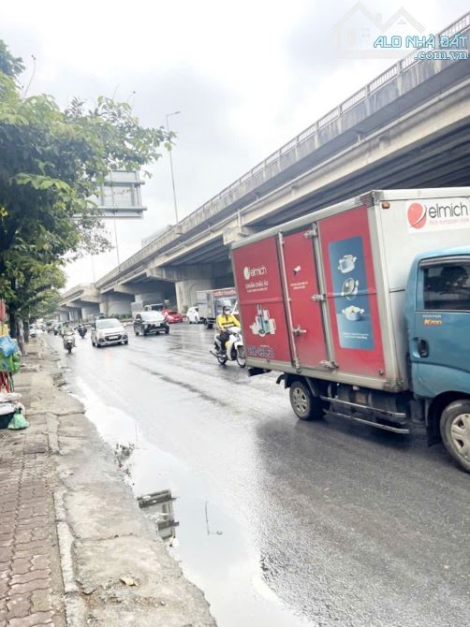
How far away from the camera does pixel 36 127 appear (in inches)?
209

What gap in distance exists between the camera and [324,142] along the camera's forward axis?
23.7 meters

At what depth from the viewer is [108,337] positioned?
2878 cm

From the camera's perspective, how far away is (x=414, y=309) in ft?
17.3

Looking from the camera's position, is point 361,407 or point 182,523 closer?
point 182,523

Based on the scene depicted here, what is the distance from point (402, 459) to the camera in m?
5.40

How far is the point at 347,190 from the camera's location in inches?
1011

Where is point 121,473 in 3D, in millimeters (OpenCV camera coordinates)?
(-1372, 1937, 6020)

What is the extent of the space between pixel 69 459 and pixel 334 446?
3.42 m

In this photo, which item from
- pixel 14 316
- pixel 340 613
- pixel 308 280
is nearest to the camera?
pixel 340 613

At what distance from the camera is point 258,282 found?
805cm

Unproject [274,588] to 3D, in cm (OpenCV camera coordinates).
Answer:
(26, 182, 331)

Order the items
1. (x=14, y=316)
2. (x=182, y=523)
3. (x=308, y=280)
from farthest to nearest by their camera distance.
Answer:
(x=14, y=316), (x=308, y=280), (x=182, y=523)

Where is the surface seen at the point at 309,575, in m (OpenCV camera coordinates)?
(0.51, 1.78, 3.40)

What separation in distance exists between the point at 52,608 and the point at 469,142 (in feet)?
67.6

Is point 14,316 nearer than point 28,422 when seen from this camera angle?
No

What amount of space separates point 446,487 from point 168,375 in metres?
10.3

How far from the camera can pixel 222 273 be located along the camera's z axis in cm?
6288

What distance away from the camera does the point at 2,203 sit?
5.63m

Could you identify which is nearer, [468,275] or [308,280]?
[468,275]

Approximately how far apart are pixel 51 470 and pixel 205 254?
152 ft

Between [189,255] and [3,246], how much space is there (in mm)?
45643

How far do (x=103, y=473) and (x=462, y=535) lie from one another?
13.1ft
